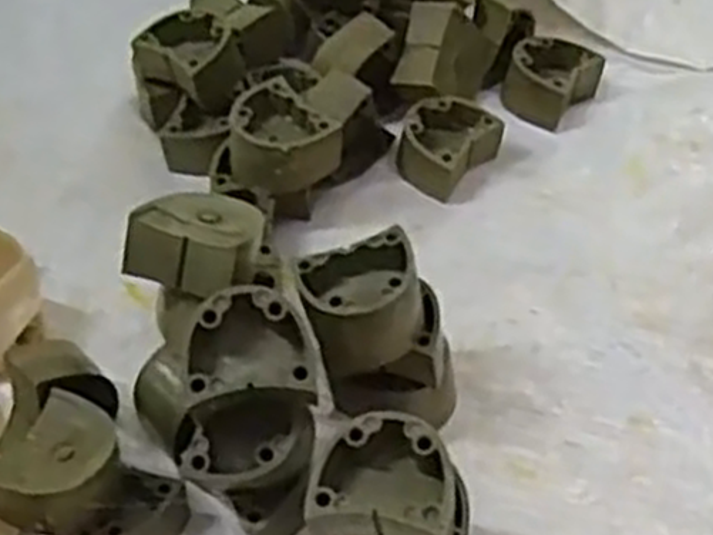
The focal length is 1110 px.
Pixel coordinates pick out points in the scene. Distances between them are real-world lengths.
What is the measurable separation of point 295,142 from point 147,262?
0.350ft

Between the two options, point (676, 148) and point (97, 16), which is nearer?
point (676, 148)

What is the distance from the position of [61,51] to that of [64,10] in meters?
0.037

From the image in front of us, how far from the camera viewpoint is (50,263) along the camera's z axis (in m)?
0.509

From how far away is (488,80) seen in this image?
0.577m

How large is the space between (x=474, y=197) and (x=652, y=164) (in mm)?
86

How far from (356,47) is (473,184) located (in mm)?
88

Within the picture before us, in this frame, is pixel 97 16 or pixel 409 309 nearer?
pixel 409 309

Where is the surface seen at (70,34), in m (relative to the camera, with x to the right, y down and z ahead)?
(-0.158, -0.129, 0.621)

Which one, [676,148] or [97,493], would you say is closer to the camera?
[97,493]

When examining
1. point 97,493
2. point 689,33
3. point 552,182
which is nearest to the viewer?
point 97,493

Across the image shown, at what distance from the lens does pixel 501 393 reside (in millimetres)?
458

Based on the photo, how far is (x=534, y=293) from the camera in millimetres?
493

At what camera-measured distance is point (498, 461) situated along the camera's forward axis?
43.7 cm

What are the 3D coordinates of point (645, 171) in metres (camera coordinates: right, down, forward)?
(0.138, -0.046, 0.532)

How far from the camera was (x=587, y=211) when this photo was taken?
0.523m

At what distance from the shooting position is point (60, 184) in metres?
0.547

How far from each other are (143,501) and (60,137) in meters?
0.237

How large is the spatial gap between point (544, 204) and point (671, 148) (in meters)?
0.070

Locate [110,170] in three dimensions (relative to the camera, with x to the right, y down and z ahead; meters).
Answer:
(-0.121, -0.048, 0.551)

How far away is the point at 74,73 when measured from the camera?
602 millimetres

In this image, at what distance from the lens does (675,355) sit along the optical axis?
463 mm

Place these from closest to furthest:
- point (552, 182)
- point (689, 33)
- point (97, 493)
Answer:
point (97, 493), point (552, 182), point (689, 33)
